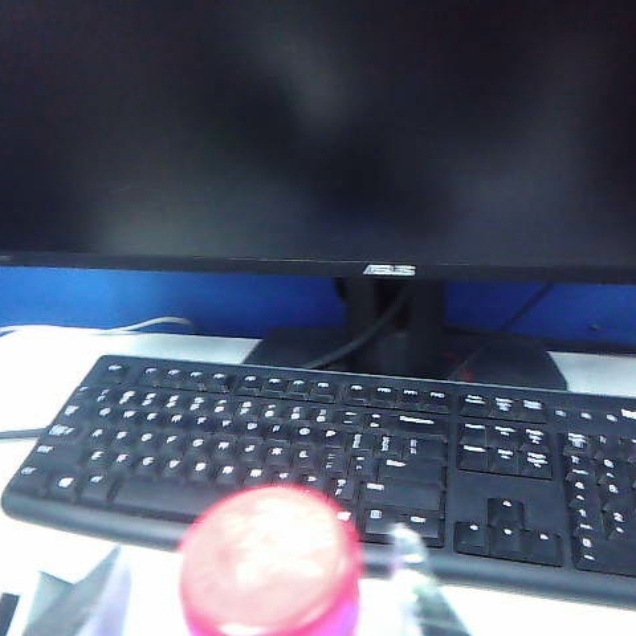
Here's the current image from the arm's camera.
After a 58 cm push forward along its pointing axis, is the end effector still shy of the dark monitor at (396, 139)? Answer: no
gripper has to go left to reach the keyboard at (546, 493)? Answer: no
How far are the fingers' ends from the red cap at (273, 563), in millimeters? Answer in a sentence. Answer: The red cap at (273, 563) sits 7 mm from the gripper's fingertips.
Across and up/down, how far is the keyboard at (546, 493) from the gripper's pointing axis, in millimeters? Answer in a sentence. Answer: To line the gripper up with the keyboard at (546, 493) in its own frame, it should move 143 mm to the right and 201 mm down.
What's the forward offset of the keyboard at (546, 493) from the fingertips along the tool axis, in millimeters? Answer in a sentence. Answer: In the pointing direction, the distance still to close between the jaws and the keyboard at (546, 493) is 196 mm.
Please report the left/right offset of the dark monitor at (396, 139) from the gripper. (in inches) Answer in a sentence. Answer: The left/right gap between the gripper fingers and the dark monitor at (396, 139) measures 1.9 in to the right.
